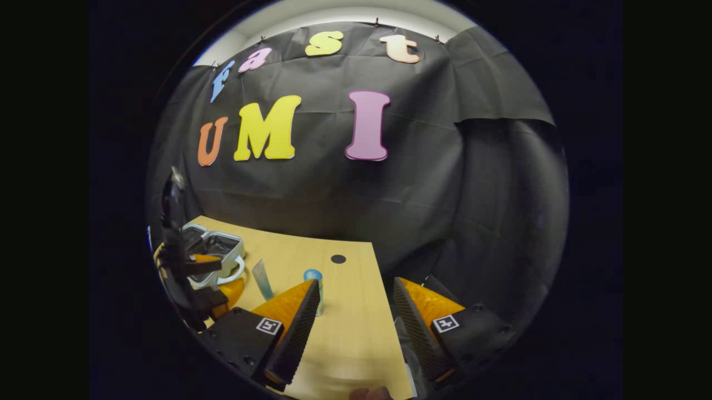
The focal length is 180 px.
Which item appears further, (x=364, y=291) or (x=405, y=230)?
(x=405, y=230)

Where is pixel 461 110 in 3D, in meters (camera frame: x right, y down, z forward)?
(0.493, -0.500, 0.620)

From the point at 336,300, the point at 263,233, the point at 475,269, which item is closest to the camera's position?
the point at 336,300

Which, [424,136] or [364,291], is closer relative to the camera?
[364,291]

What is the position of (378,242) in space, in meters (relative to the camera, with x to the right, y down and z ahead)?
(0.087, 0.191, 0.735)

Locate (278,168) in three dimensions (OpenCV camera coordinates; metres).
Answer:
(-0.325, -0.162, 0.656)

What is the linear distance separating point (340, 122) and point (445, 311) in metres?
0.682

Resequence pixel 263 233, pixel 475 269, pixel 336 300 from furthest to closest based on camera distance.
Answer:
pixel 263 233 > pixel 475 269 > pixel 336 300

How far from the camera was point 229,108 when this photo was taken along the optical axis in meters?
0.614

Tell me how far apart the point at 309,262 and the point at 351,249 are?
176mm

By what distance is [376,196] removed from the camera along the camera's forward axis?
26.83 inches

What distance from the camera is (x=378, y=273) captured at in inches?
20.37

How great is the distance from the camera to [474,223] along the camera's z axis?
2.025 ft

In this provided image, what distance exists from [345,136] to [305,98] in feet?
0.914

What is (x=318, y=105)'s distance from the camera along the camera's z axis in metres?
0.599

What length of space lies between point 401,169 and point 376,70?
1.755 ft

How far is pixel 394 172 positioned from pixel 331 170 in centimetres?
24.0

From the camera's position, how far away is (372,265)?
1.835ft

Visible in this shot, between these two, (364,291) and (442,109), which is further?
(442,109)

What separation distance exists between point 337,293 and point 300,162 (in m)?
0.534

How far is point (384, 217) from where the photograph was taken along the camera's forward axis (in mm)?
704

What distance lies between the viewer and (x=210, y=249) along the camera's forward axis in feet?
1.554

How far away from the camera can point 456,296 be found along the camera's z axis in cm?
61.4
